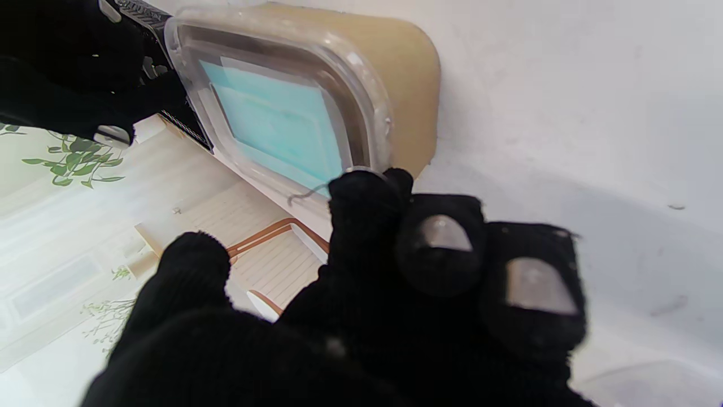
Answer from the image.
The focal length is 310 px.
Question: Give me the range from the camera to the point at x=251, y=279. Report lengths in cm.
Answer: roughly 48.2 cm

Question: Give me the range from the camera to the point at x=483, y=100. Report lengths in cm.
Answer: roughly 15.7 cm

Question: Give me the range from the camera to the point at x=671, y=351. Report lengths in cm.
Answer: roughly 17.9 cm

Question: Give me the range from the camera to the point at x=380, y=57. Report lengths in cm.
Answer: roughly 12.9 cm

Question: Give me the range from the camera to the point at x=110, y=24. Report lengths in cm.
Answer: roughly 18.0 cm

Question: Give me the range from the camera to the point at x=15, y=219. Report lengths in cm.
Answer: roughly 52.2 cm

